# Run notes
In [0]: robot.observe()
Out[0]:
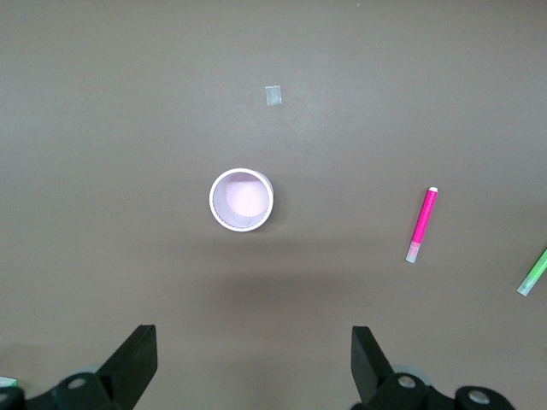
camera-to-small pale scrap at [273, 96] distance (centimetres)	54
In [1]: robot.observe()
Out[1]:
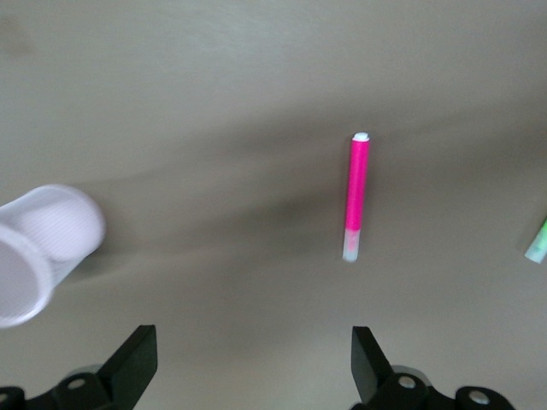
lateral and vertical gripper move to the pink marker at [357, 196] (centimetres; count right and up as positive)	(9, 6)
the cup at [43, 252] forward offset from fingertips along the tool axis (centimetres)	9
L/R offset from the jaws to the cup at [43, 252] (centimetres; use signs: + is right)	-17
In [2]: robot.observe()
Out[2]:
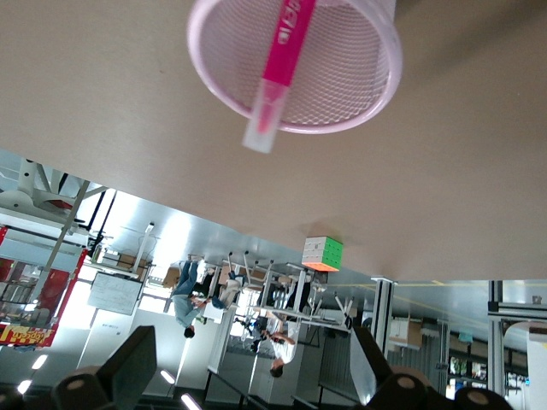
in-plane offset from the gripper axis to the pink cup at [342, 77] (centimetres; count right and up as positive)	(5, 13)
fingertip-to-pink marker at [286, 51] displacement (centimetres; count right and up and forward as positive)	(1, 14, 0)
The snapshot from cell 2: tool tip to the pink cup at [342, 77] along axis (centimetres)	2
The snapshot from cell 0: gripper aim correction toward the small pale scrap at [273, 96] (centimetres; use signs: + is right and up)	(1, 21)
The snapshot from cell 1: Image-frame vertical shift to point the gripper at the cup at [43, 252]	up
